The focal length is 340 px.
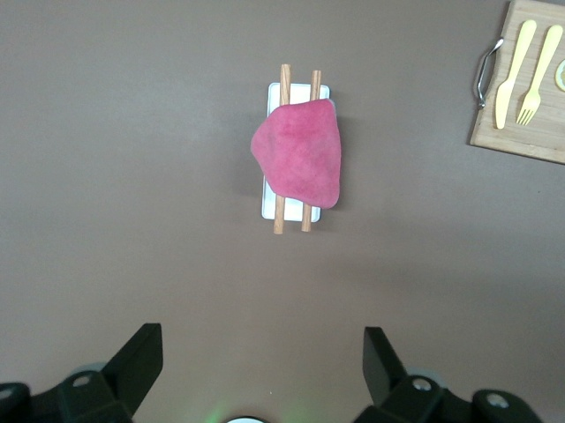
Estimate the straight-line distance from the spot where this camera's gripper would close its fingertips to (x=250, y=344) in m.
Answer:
0.55

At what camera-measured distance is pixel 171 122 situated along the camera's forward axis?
2.027 feet

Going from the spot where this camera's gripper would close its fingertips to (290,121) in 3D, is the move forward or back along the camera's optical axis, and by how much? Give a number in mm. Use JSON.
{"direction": "forward", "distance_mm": 311}

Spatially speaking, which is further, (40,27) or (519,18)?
(40,27)

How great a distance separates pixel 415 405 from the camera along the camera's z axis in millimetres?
96

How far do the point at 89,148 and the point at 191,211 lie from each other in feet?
0.72

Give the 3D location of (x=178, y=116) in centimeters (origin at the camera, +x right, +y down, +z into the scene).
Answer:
(-19.2, -17.8, 61.6)

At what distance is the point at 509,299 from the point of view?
64.3cm

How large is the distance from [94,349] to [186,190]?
386mm

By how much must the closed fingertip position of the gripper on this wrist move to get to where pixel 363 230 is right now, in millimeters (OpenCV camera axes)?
(155, -34, 471)

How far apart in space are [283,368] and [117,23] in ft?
2.34

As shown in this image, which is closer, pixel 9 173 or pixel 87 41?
pixel 87 41

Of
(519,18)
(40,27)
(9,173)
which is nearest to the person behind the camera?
(519,18)

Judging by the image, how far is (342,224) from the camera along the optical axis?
635mm

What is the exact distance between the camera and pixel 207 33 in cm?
59.2

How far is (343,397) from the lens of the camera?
2.262ft

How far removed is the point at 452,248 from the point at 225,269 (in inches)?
16.85

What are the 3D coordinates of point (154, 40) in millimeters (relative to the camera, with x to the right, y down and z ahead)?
(-229, -309, 597)

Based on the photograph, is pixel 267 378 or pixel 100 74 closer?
pixel 100 74

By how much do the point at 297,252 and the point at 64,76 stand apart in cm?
53.0

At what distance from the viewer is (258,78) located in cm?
60.1

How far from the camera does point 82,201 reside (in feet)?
2.12

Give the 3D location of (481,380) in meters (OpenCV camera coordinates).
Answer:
(0.389, 0.327, 0.671)

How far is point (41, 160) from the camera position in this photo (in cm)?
63.8

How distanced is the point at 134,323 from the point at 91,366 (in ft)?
0.43

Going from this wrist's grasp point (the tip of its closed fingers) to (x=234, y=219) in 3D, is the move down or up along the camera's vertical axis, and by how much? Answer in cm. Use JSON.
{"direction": "up", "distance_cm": 5.4}

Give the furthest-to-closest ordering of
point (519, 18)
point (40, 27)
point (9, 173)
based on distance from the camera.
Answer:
point (9, 173) > point (40, 27) > point (519, 18)
